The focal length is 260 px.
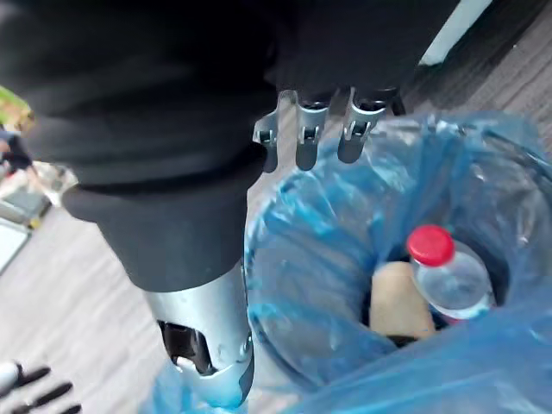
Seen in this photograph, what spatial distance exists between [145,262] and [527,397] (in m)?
0.136

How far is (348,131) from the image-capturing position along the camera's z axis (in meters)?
0.137

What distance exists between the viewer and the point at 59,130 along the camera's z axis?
0.043 m

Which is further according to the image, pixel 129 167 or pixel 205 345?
pixel 205 345

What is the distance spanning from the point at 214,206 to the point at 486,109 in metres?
0.570

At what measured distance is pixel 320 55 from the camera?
0.054 meters

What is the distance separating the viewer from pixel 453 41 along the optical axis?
0.453 meters

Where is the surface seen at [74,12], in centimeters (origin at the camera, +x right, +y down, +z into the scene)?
(-2.5, -2.6, 3.2)

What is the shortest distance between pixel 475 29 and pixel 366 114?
660 mm

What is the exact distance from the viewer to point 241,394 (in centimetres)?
8.4

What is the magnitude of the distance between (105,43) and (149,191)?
0.024 m

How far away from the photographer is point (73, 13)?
3.2 cm

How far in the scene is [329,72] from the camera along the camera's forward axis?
60 millimetres

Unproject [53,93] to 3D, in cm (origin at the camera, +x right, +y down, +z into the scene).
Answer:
(-3.4, -1.9, 4.0)

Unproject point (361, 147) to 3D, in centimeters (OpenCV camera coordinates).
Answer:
(5.3, -4.0, 14.8)

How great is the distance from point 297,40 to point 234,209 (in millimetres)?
37

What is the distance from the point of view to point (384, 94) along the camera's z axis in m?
0.097

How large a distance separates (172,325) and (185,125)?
54 millimetres

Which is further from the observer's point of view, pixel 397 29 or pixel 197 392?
pixel 197 392

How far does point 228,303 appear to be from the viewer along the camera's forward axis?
7.4 centimetres

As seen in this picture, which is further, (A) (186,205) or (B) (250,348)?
(B) (250,348)
